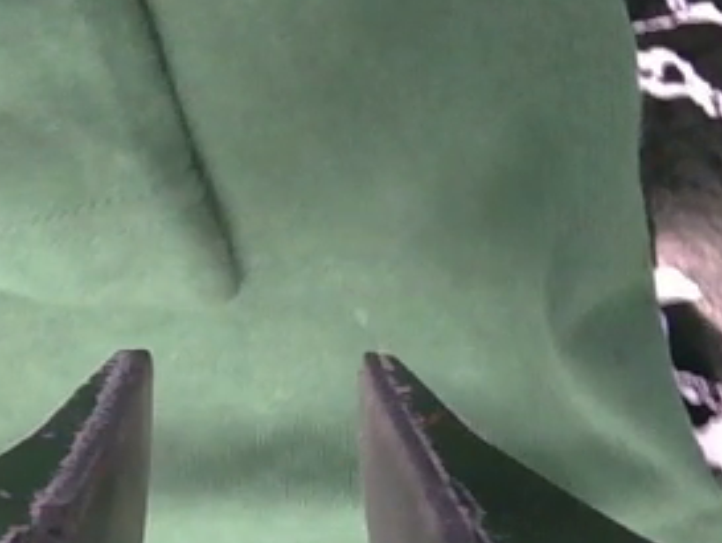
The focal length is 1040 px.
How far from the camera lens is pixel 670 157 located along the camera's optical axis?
0.15 metres

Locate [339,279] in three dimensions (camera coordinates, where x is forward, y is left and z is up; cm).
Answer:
(17.3, 0.4, -0.1)

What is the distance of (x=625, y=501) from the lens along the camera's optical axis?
16.5cm

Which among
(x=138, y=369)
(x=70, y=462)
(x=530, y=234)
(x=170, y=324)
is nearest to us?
(x=70, y=462)

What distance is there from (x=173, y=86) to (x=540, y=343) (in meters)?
0.07

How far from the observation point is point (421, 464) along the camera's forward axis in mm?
102

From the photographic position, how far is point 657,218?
6.00 inches

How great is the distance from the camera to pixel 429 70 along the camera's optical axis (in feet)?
0.49

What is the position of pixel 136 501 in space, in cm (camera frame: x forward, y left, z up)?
(12.7, 2.8, -2.9)

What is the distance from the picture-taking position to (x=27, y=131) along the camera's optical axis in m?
0.16

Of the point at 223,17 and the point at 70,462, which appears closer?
the point at 70,462

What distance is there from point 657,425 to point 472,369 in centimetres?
3.0

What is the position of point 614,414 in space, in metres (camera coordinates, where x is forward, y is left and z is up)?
(0.158, -0.037, -0.021)

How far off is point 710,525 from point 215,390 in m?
0.09

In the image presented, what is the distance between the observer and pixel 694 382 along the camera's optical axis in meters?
0.16

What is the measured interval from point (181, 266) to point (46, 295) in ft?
0.10

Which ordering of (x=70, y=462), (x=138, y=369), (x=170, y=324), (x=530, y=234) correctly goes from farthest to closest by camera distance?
(x=170, y=324) → (x=530, y=234) → (x=138, y=369) → (x=70, y=462)

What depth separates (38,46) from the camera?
0.510 feet

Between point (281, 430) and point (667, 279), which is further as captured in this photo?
point (281, 430)

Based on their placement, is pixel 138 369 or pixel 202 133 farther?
pixel 202 133

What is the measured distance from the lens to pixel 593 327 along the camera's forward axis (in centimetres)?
15.5

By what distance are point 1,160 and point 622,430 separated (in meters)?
0.10

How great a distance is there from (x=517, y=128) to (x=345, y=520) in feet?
0.29
